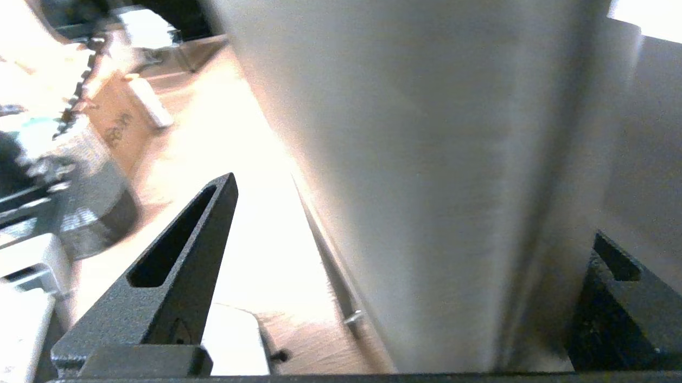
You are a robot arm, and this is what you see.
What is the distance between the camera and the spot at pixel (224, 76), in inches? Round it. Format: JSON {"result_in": 80}
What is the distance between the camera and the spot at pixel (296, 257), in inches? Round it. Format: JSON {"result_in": 38}
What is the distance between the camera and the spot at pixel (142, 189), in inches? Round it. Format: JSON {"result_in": 55}
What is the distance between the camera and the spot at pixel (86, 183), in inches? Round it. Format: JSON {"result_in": 40}
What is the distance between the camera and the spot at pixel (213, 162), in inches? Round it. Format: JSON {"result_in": 55}
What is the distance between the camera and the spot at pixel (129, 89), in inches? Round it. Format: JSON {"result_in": 64}
